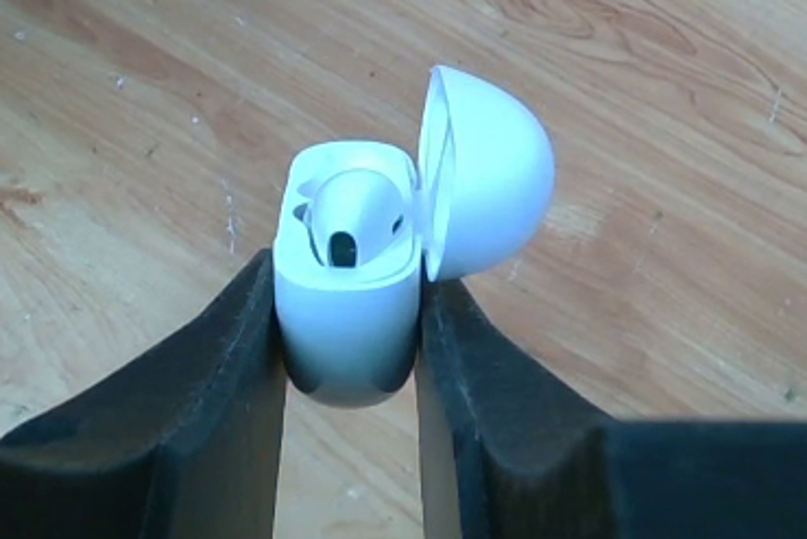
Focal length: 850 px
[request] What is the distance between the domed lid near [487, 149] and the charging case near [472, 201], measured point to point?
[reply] 0.8 cm.
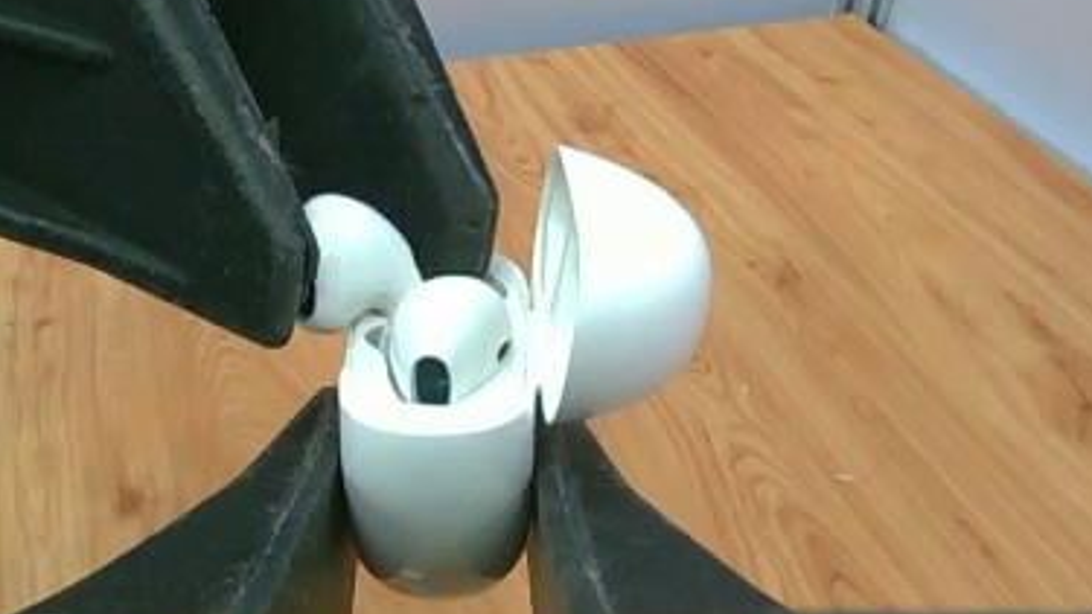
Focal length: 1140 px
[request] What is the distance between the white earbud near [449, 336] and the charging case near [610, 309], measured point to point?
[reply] 1.7 cm.
